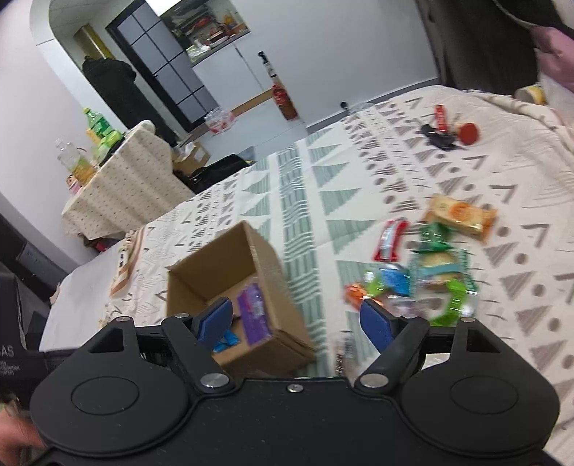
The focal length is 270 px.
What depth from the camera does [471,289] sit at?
24.1 cm

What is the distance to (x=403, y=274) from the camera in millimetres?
292

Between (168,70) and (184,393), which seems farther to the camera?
(168,70)

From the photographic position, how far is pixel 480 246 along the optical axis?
0.901 feet

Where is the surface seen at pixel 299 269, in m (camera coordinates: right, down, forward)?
(0.019, 0.055, 0.407)

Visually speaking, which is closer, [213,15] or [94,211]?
[94,211]

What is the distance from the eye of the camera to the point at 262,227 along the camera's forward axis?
526 mm

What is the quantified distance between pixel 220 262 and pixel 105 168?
747mm

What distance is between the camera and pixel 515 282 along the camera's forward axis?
22.1 centimetres

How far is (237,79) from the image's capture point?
2379 mm

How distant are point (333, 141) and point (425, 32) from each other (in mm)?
1287

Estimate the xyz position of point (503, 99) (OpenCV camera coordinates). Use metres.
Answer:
(0.410, -0.259, 0.344)

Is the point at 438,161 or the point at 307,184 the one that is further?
the point at 307,184

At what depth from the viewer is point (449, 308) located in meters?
0.234

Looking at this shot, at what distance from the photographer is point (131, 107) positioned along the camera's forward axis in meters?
1.965

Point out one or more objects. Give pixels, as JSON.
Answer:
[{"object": "box", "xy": [276, 288]}]

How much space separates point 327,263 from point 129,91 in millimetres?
2566

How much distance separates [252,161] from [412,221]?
1515 millimetres
